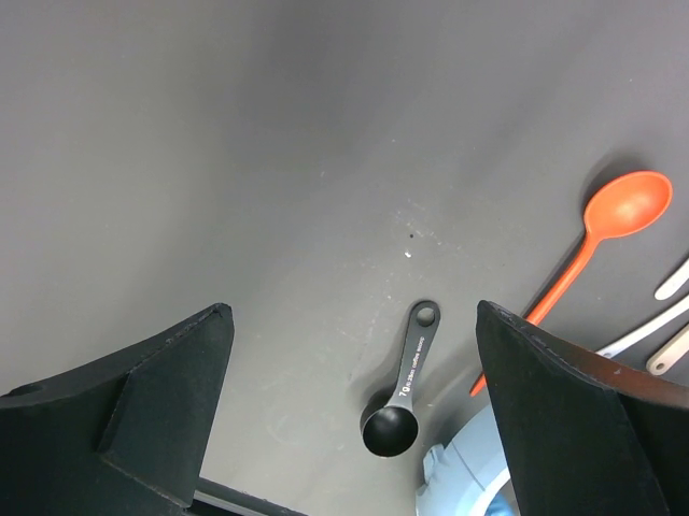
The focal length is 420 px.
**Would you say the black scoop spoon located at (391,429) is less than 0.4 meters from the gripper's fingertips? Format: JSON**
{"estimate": true}

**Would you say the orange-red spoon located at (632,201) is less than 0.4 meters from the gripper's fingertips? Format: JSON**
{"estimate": true}

